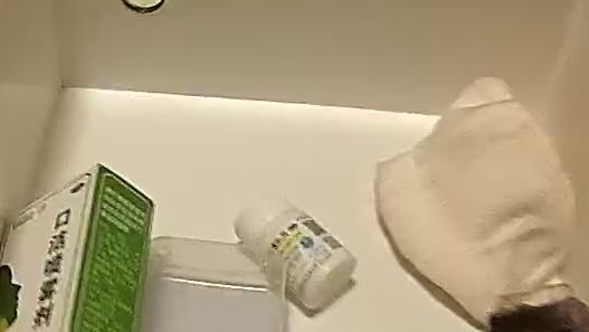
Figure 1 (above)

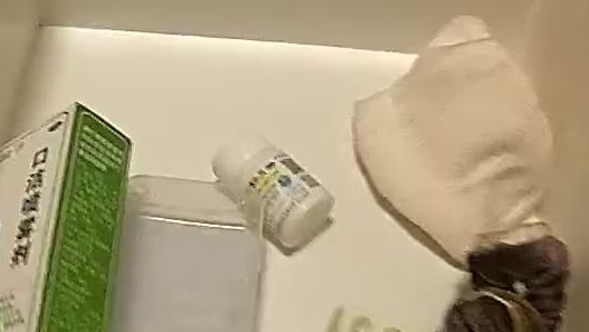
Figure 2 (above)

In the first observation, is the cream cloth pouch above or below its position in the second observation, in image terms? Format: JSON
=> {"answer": "below"}
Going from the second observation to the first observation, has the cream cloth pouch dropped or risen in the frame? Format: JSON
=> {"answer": "dropped"}
